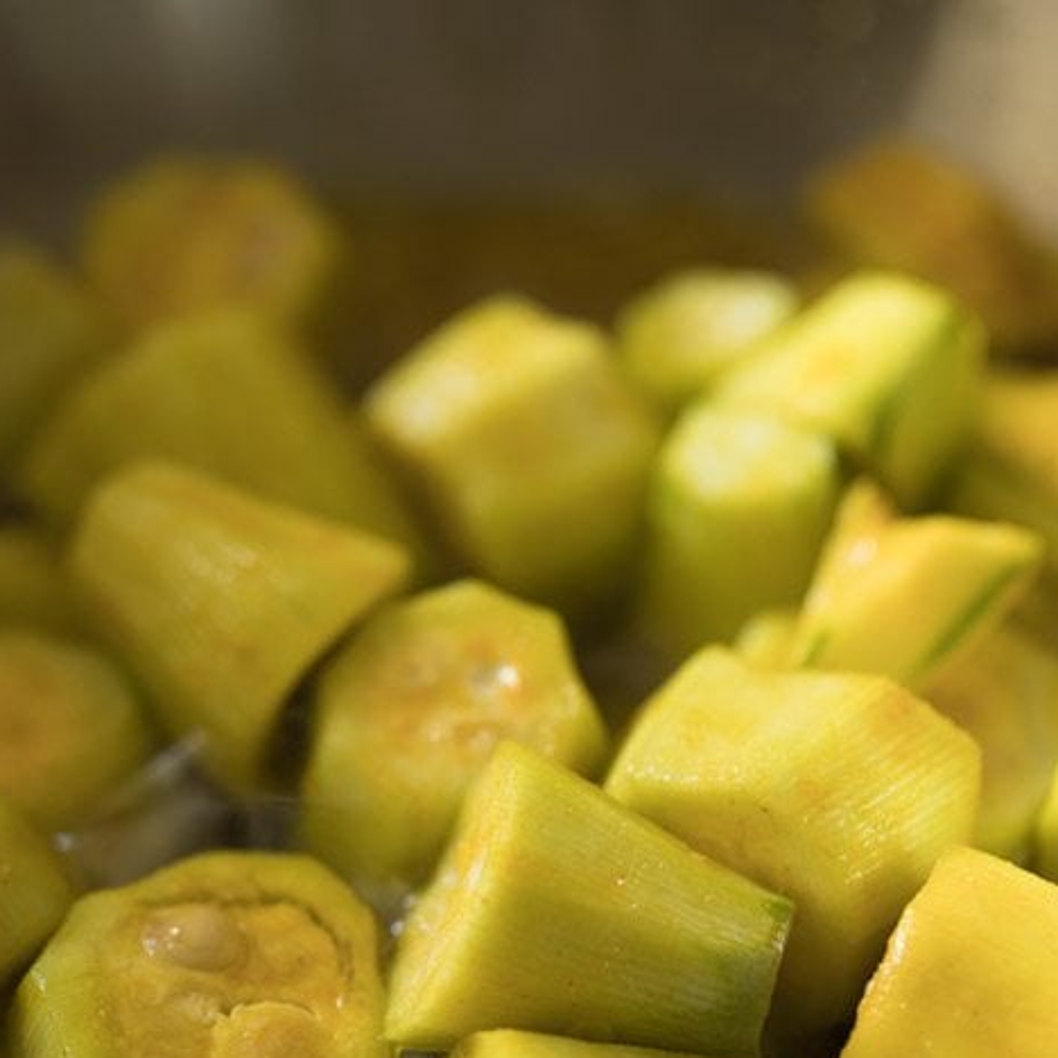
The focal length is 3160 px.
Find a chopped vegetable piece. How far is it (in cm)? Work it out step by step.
Location: (579, 928)
Edges: (417, 900), (778, 959)
Apparent size = √((778 − 417)² + (959 − 900)²) = 366 px
Real size ≈ 3.3 cm
Depth = focal length × real size / apparent size = 3160 × 3.3 / 366 = 28.5 cm
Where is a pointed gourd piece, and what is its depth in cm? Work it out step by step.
Location: (220, 428)
Edges: (62, 405), (387, 464)
Apparent size = √((387 − 62)² + (464 − 405)²) = 330 px
Real size ≈ 3.7 cm
Depth = focal length × real size / apparent size = 3160 × 3.7 / 330 = 35.4 cm
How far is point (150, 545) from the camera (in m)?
0.330
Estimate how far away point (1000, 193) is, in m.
0.400
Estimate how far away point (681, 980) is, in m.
0.283
